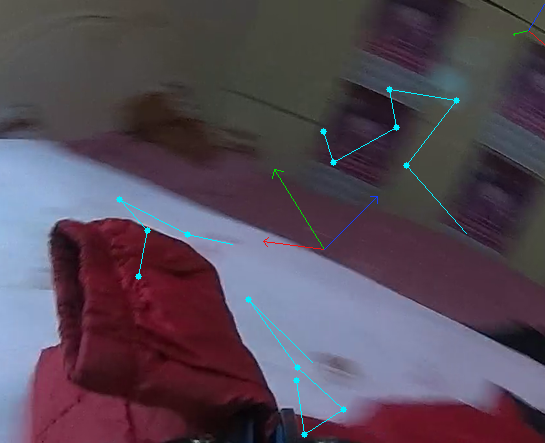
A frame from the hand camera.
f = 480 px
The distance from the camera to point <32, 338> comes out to 307 millimetres.
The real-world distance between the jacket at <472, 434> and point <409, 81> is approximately 2089 millimetres.
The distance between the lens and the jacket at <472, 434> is 350 millimetres.
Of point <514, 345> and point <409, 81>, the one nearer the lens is point <514, 345>.
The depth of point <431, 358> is 488 millimetres.
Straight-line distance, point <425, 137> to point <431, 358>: 1925 millimetres.
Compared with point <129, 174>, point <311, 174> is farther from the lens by 1079 millimetres.
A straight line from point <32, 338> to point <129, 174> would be 1073 millimetres long.
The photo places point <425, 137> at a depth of 2241 millimetres.
